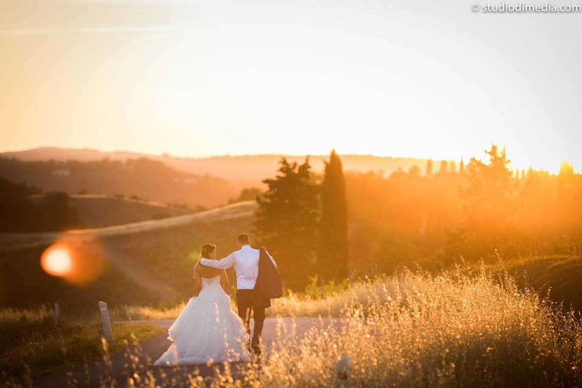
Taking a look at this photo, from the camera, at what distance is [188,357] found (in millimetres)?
11719

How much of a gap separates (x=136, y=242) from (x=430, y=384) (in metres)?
72.0

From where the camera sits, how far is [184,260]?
72.4 meters

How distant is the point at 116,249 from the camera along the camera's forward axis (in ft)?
243

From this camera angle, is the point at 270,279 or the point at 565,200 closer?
the point at 270,279

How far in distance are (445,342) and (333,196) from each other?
4890 centimetres

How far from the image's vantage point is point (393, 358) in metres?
9.14

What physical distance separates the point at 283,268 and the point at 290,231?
3.55m

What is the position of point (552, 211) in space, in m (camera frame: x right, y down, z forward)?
(15.26, 1.01, 31.84)

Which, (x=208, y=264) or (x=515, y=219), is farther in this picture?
(x=515, y=219)

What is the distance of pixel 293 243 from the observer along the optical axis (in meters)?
51.3

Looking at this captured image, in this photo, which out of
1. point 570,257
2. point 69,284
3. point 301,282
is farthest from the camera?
point 69,284

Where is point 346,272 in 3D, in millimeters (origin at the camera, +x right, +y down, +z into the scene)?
(5866, 8302, 57719)

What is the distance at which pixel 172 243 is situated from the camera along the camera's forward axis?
76.2m

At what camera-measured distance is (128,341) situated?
1564cm

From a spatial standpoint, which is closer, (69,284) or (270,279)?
(270,279)

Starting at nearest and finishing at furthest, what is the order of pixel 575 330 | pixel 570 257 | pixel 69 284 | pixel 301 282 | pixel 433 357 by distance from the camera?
pixel 433 357, pixel 575 330, pixel 570 257, pixel 301 282, pixel 69 284

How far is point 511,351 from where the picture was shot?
33.0 feet

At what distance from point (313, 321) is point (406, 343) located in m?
7.34

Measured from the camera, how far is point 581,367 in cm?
970

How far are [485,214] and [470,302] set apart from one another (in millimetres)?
25189

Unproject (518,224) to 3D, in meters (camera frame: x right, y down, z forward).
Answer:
(14.47, 1.95, 34.78)

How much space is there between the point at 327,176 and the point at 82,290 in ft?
98.2
